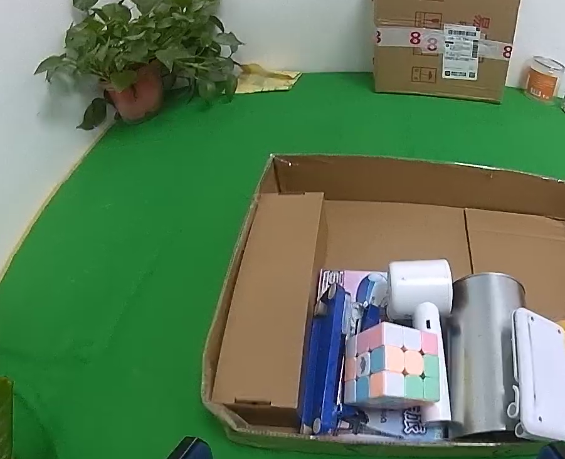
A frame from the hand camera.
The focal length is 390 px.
How far back from the lens is the cube at (392,365)? 26.2 centimetres
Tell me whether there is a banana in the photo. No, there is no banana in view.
How far is the point at (271,256) from where the picture was taken? 39.9 centimetres
Camera distance of the point at (402,423)? 27.9 centimetres
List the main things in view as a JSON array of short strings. ["potted plant", "open cardboard box", "closed cardboard box", "puzzle cube", "metal cylinder", "white cylindrical object", "blue object", "white flat object", "can with an orange label"]
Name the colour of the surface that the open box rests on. Bright green
